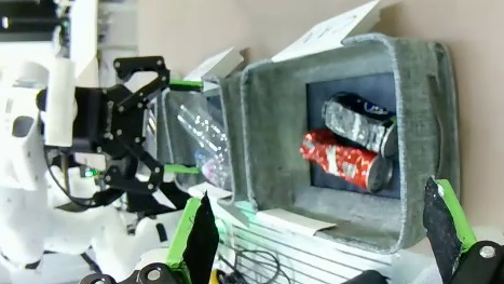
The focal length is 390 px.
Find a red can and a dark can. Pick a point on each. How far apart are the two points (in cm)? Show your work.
Red can: at (359, 167), depth ≈ 44.9 cm
Dark can: at (359, 120), depth ≈ 44.8 cm
Gap in the image plane ≈ 5.5 cm
Depth gap = 44.9 - 44.8 = 0.1 cm
Total distance = √(gap in the image plane² + depth gap²) = √(5.5² + 0.1²) = 5.5 cm
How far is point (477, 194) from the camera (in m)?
0.369
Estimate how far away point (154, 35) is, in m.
1.289
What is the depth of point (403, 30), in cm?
45.2
